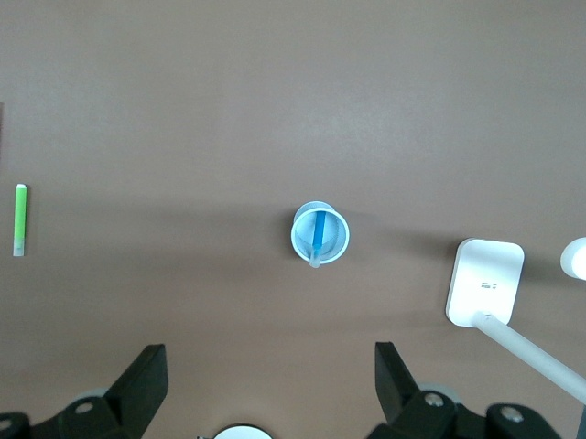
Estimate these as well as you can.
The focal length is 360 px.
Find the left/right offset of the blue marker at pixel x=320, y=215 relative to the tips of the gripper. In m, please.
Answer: right by 0.057 metres
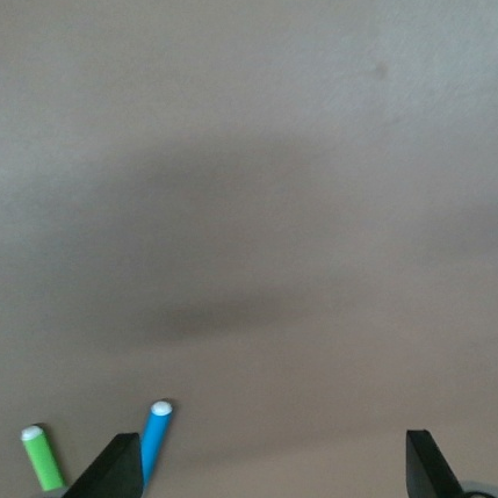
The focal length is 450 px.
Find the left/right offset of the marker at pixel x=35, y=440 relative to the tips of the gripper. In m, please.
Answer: left by 0.219 metres
